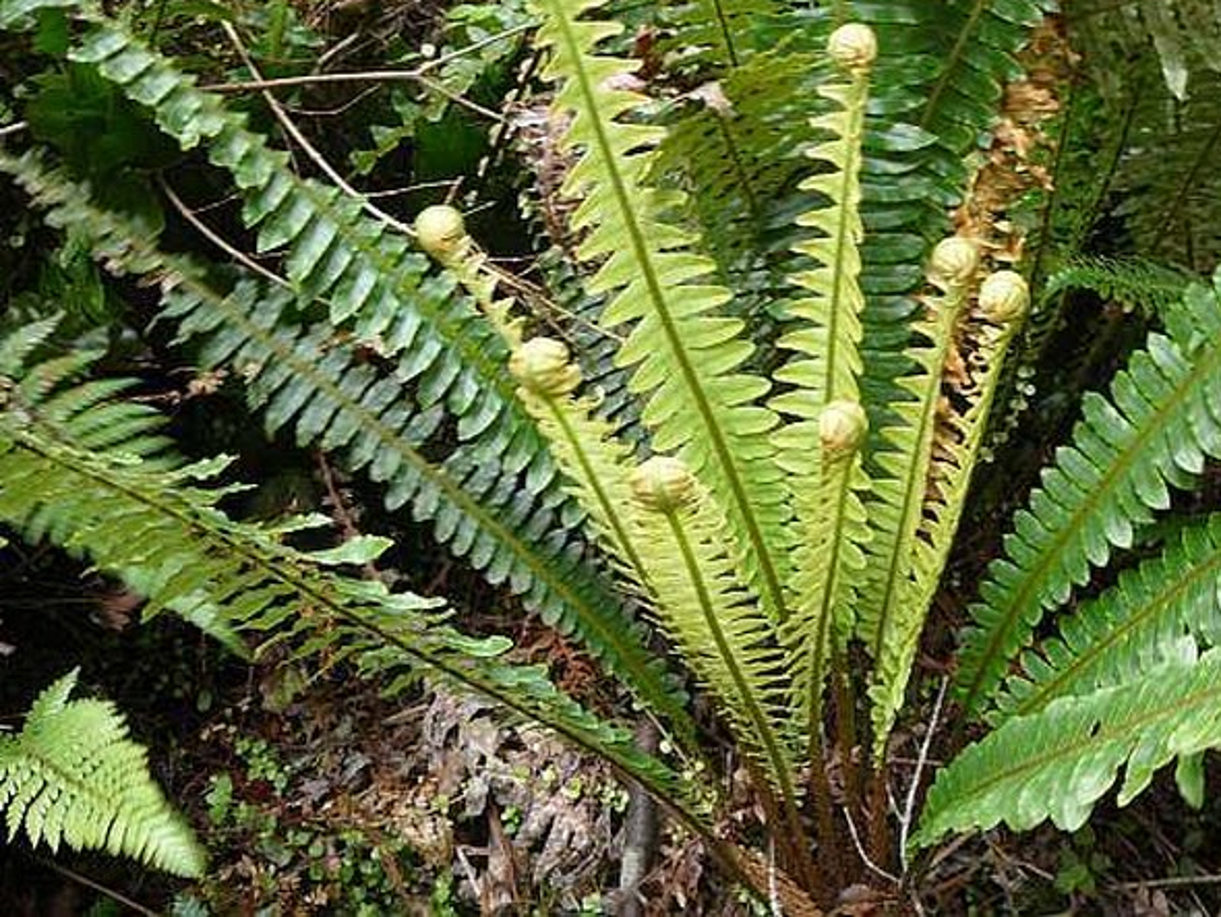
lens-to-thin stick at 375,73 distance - 1.5 meters
